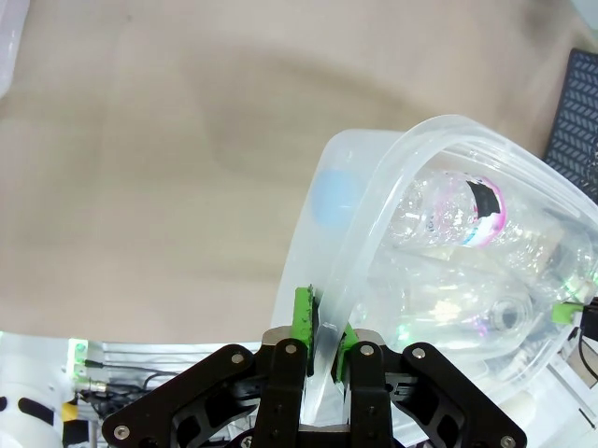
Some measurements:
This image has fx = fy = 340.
Find the depth of the surface at <81, 221>. In millimetres, please. Tell me briefly.
Answer: Approximately 262 millimeters.
Depth reading at the surface at <441, 98>? In millimetres, please. Tell me briefly.
Answer: It's 324 millimeters away.
I'd like the distance from the camera to the surface at <156, 43>. In millimetres, please. Tell me briefly.
Answer: Its depth is about 212 millimeters.
I'd like the distance from the camera to the surface at <299, 204>. In millimetres, please. Tell me briefly.
Answer: The surface at <299, 204> sits about 335 millimeters away.
Tell me the distance from the viewpoint to the surface at <499, 117>. In millimetres, please. Tell me briefly.
Answer: It's 366 millimeters away.
